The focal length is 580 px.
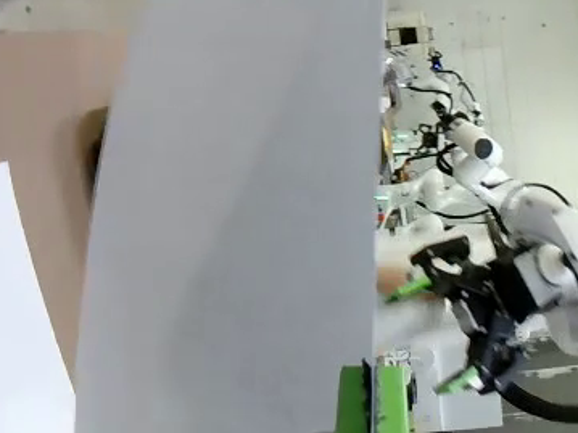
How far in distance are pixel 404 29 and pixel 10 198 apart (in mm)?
4232

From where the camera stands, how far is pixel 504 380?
1.595 feet

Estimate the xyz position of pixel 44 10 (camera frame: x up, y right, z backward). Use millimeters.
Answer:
(676, -827, -1746)

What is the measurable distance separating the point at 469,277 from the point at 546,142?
4806 mm

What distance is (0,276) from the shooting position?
39.0 cm

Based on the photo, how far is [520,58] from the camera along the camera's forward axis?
4613 millimetres

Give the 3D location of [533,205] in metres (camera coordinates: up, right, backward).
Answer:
(0.011, 0.233, -0.523)

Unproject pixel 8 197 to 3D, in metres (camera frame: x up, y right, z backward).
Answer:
(0.015, -0.212, -0.406)

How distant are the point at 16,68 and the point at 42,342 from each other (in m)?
0.214

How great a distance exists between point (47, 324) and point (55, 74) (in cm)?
20.8

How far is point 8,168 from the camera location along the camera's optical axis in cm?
40.9

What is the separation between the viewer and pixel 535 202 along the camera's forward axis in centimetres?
52.3

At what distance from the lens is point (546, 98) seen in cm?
466.5

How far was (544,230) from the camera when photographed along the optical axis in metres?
0.504

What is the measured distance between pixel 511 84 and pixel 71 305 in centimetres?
487.3

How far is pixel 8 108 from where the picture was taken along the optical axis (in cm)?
41.1

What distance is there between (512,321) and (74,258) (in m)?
0.396

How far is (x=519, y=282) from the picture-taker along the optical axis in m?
0.508
